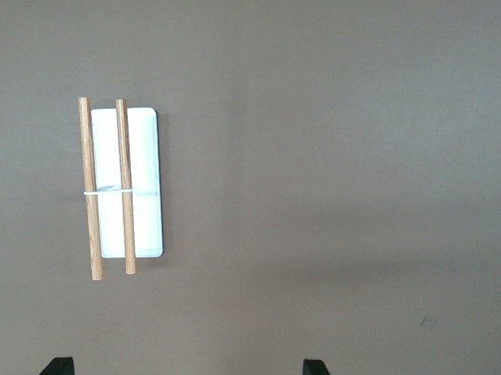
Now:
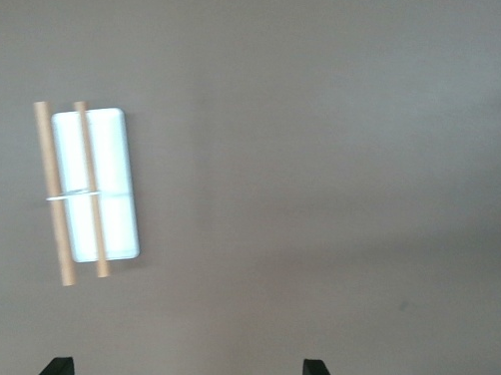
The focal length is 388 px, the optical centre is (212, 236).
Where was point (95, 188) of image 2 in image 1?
[129, 186]
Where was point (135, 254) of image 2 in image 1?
[158, 253]
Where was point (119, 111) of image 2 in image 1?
[152, 110]
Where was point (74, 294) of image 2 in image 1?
[98, 289]
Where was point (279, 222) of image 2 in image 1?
[305, 230]
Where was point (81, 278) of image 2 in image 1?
[106, 274]
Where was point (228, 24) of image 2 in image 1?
[267, 32]
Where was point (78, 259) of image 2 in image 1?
[104, 255]
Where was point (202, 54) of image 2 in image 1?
[239, 60]
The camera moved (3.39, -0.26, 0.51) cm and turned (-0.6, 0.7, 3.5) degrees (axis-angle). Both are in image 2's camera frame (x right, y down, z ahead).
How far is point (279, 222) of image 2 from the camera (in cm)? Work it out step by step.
In image 1: (305, 230)
Lens distortion: small
With the camera's turn undone = (305, 230) rotated by (0.6, -0.7, -3.5) degrees = (299, 220)
Disparity in x = 299 - 279 = 20 px
Pixels from centre = 299 - 212 = 87 px
Depth = (focal length * move right - pixels from centre * move ahead) / disparity = (388 * 3.39 - 87 * 0.51) / 20 = (1315.32 - 44.37) / 20 = 1270.95 / 20 = 63.5 cm
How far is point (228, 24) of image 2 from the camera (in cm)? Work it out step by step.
In image 1: (267, 32)
Lens distortion: small
With the camera's turn undone = (267, 32) rotated by (0.6, -0.7, -3.5) degrees = (250, 24)
Disparity in x = 250 - 228 = 22 px
Pixels from centre = 250 - 212 = 38 px
Depth = (focal length * move right - pixels from centre * move ahead) / disparity = (388 * 3.39 - 38 * 0.51) / 22 = (1315.32 - 19.38) / 22 = 1295.94 / 22 = 58.9 cm
